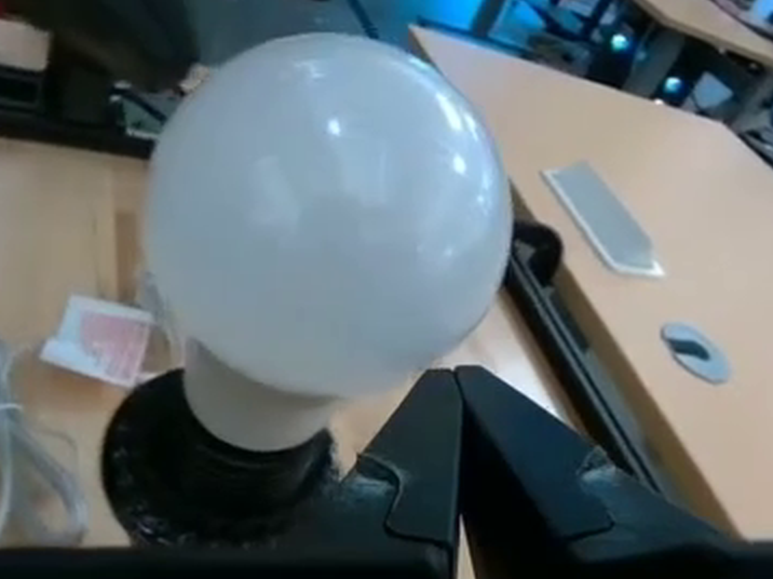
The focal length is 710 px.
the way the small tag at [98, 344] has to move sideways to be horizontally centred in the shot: right.
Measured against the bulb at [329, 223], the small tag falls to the left in the image.
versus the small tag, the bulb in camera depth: closer
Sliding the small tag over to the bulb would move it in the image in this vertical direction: up.
